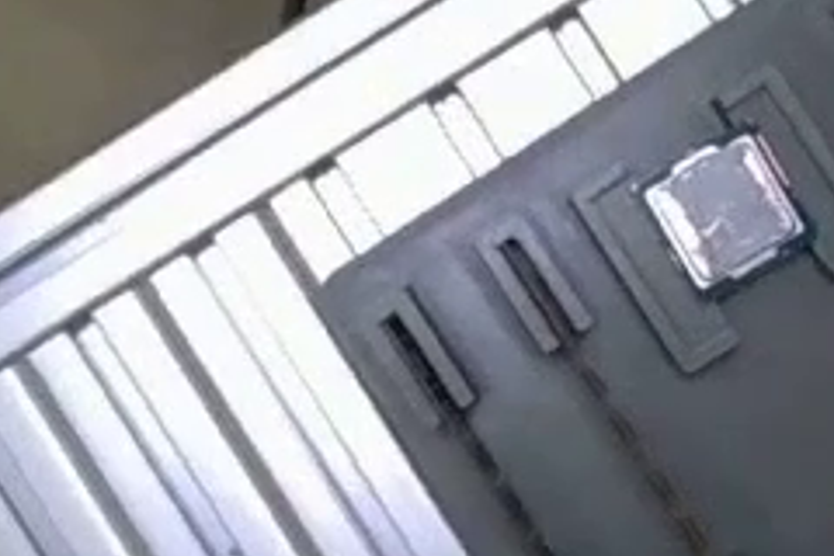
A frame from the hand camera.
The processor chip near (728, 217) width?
Around 3.4cm

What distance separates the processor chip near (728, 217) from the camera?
Around 36.0cm

